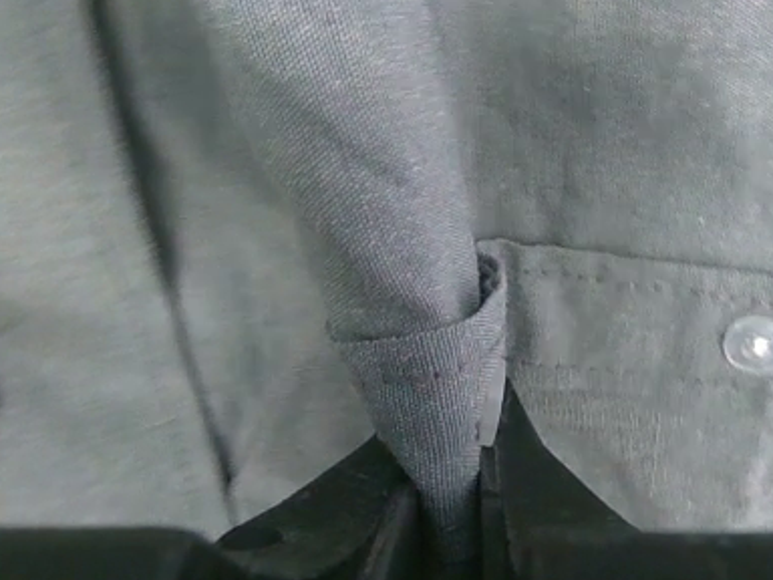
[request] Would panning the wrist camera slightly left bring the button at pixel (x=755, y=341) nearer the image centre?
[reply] no
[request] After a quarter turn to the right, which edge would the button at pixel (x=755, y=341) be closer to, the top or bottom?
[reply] bottom
